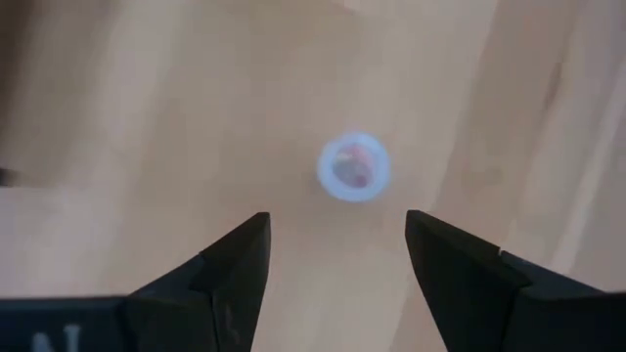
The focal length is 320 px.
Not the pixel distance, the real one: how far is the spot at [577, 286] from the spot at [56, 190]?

260 millimeters

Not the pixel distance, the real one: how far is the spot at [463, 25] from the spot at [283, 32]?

115 millimeters

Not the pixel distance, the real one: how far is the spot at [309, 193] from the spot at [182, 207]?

82 millimeters

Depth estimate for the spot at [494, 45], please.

199 millimeters

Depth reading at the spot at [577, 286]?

60 millimeters

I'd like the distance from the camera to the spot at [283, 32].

200 millimeters

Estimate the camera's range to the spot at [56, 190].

200 millimeters

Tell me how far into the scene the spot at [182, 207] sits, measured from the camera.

199 millimeters

